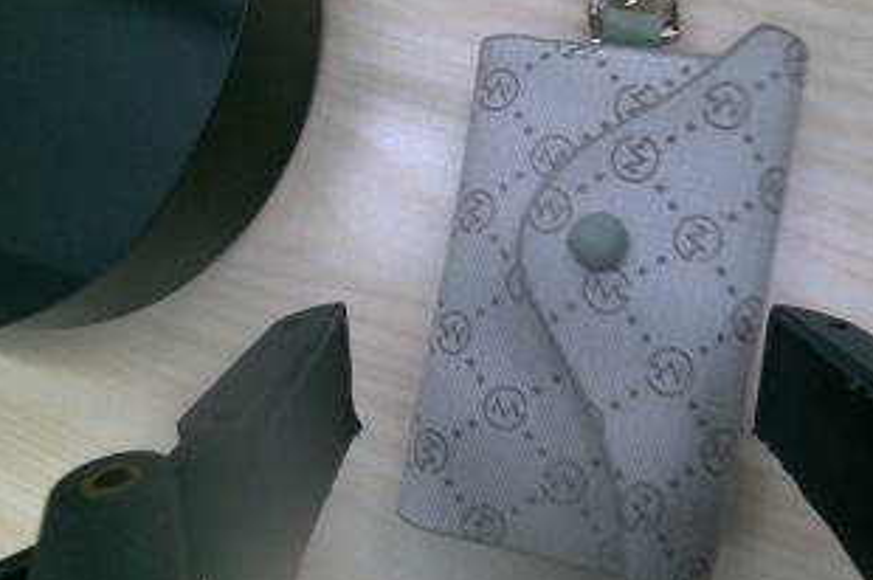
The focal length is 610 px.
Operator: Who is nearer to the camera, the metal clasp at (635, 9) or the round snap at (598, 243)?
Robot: round snap
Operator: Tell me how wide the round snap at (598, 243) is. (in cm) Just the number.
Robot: 1.0
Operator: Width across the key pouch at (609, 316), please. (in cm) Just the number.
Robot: 6.0
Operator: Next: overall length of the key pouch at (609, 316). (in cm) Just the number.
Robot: 9.8
